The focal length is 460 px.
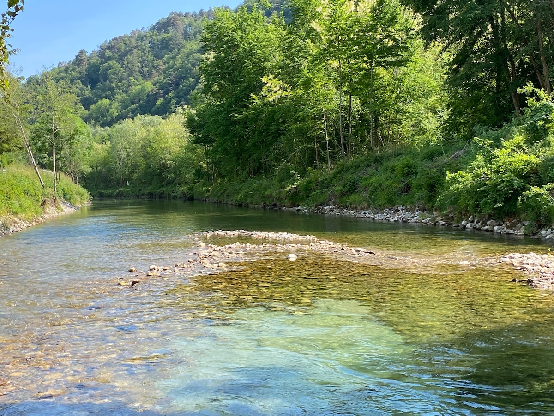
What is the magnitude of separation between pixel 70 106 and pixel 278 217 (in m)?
29.5

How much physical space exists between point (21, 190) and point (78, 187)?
27721 mm

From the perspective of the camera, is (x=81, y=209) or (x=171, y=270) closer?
(x=171, y=270)

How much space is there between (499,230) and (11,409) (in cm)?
1544

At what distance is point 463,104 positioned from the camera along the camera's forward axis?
85.3ft

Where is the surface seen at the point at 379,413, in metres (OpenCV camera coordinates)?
(0.92, 1.84, 4.13)

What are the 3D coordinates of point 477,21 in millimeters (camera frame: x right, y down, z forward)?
(9648, -8960, 22188)

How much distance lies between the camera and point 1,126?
3750cm

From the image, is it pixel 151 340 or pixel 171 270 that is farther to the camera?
pixel 171 270

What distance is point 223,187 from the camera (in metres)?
50.3

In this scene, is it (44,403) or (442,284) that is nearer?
(44,403)

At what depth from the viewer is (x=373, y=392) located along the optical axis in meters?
4.55

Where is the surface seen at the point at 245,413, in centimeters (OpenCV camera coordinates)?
(-28, 187, 421)

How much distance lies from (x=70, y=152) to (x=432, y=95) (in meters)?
39.0

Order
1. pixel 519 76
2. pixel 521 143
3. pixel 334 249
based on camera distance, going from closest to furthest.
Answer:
pixel 334 249, pixel 521 143, pixel 519 76

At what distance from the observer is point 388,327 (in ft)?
21.2

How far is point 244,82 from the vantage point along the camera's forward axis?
41469 millimetres

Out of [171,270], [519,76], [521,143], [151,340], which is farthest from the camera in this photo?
[519,76]

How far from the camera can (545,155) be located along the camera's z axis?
15211mm

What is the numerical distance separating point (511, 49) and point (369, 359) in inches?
918

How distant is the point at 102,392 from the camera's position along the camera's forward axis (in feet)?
15.2

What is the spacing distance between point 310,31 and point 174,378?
32.3 metres

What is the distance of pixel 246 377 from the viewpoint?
5.00 meters
